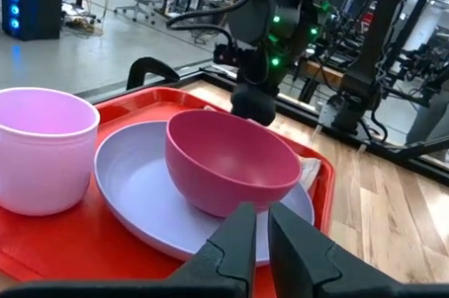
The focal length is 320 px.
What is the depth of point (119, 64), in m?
3.224
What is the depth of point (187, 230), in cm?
33.2
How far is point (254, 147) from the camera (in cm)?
40.7
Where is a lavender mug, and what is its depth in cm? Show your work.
Position in the image: (39, 121)
Opposite edges: (4, 208), (21, 87)
Size in pixels = sqrt((21 - 4)^2 + (208 - 87)^2) = 122 px
True size: about 10.6 cm
Depth = focal length * true size / size in pixels = 320 * 10.6 / 122 = 27.8 cm
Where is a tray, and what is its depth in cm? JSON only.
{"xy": [73, 245], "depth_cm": 27.6}
